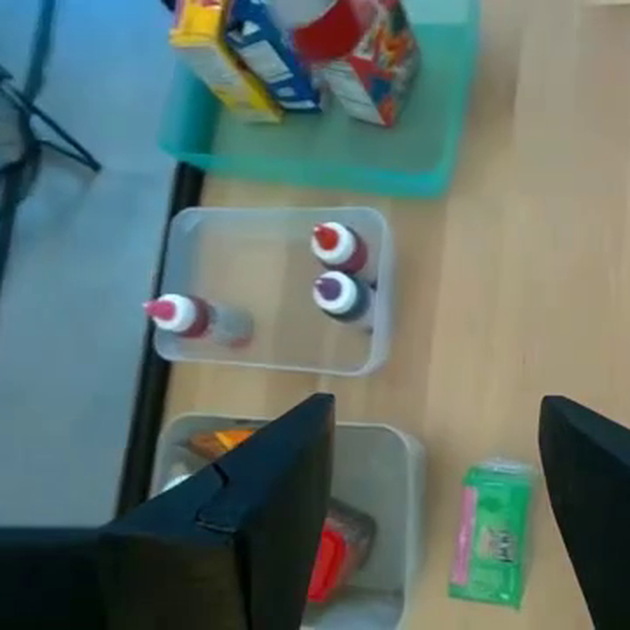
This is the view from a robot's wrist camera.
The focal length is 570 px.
I want to point straight at the small green box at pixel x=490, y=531. In my camera view, up or down?

down

What's the camera depth reading for the small green box?

31.0 centimetres

How much lateral travel brings the tool tip in line with the small green box?

4.8 centimetres right

